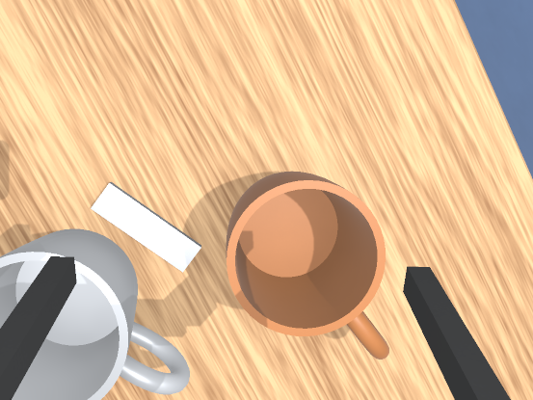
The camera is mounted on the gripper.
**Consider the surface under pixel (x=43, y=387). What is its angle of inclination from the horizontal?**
86°.

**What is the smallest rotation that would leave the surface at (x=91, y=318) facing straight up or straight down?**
0°.

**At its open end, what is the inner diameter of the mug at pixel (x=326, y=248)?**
66 mm.

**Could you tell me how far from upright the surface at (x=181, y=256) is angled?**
90°.

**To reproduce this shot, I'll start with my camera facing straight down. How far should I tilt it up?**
12°.

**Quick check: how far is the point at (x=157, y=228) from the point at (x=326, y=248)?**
98 mm.

